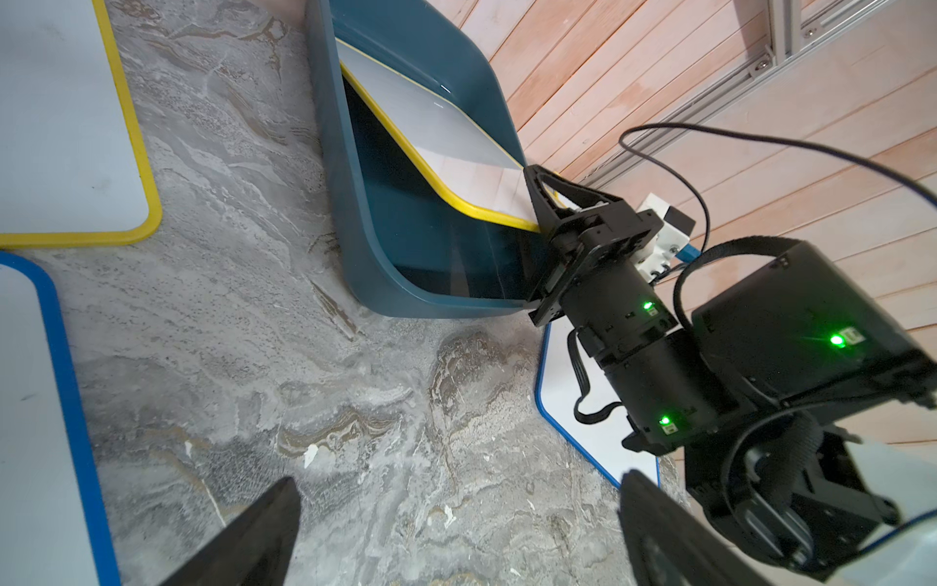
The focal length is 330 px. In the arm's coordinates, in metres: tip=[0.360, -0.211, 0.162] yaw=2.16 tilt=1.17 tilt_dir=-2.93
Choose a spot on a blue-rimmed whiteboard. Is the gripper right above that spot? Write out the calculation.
Blue-rimmed whiteboard: pixel (73, 523)
Where the gripper would land: (294, 502)
Offset right in the image ≈ -0.088 m
Offset up in the image ≈ -0.009 m
Image right, in the arm's axes = (cos(yaw), sin(yaw)) = (cos(2.16), sin(2.16)) = (-0.556, 0.831)
Image up, in the arm's axes = (-sin(yaw), cos(yaw)) = (-0.831, -0.556)
Move = offset right × image right + offset up × image up = -0.088 × (-0.556, 0.831) + (-0.009) × (-0.831, -0.556) = (0.056, -0.068) m
New position = tip + move = (0.360, -0.211) + (0.056, -0.068) = (0.416, -0.279) m
Length of the move = √(0.056² + (-0.068)²) = 0.088 m
Lined up (within 0.02 m)? 0.088 ≥ 0.02, so no
